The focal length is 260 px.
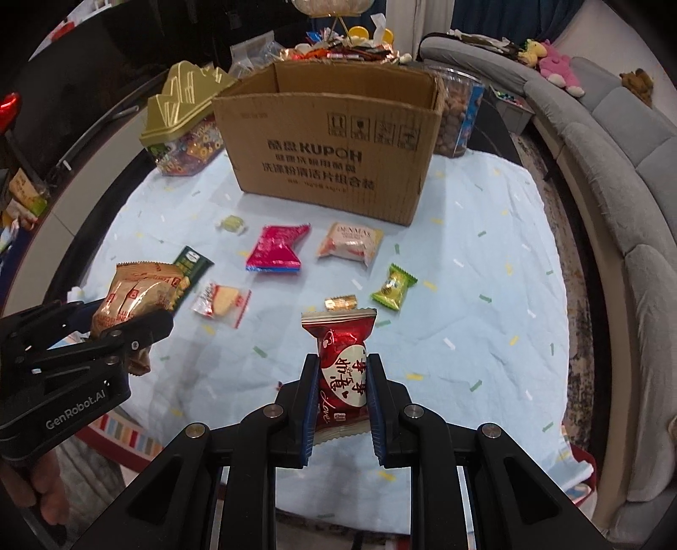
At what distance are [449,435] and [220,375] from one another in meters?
0.23

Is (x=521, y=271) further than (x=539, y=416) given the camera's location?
Yes

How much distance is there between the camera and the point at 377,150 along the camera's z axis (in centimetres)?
21.3

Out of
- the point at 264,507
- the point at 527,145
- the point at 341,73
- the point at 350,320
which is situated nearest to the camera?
the point at 264,507

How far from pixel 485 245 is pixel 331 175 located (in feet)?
0.66

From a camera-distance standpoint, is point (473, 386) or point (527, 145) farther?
point (527, 145)

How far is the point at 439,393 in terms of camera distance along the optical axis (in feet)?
0.70

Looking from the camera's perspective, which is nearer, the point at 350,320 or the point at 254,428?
the point at 254,428

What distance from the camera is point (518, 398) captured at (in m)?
0.20

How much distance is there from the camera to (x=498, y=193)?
0.33 m

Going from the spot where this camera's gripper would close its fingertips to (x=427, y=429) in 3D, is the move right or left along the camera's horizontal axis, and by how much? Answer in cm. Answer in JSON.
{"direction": "right", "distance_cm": 2.3}

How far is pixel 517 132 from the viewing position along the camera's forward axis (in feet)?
3.75

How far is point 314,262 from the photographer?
27.8cm

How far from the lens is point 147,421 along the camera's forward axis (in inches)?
7.74

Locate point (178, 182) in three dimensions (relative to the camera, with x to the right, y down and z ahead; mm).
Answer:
(-283, -188, 357)

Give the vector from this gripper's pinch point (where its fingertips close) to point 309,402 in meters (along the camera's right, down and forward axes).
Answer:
(-0.012, 0.000, -0.050)

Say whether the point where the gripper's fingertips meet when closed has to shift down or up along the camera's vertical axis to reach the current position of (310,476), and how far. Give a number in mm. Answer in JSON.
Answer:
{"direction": "down", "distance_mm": 124}

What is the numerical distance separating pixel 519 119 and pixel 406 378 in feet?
5.73

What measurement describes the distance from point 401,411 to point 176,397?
244 mm

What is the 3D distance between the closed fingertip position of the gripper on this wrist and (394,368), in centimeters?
11.3

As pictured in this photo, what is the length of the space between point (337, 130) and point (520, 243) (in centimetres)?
26.9

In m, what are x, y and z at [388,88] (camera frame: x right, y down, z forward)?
(0.059, -0.263, 0.259)

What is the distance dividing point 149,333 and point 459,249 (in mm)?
306

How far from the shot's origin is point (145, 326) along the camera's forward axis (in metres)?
0.12

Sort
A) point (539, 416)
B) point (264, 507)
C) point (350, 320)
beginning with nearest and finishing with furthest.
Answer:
point (264, 507)
point (350, 320)
point (539, 416)

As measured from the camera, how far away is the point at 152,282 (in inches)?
5.08

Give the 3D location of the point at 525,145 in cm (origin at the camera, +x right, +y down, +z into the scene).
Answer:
(111.6, -88.7, 111.2)
